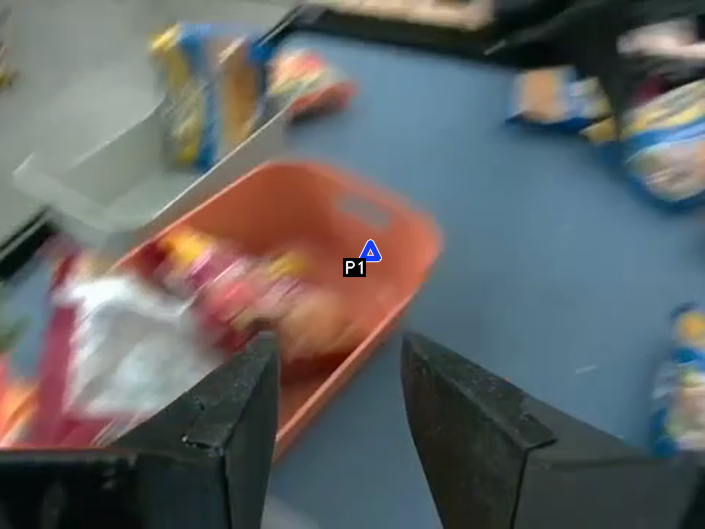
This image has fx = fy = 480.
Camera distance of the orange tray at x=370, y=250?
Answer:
351 mm
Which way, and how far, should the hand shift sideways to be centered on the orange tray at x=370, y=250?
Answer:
42 mm to the right
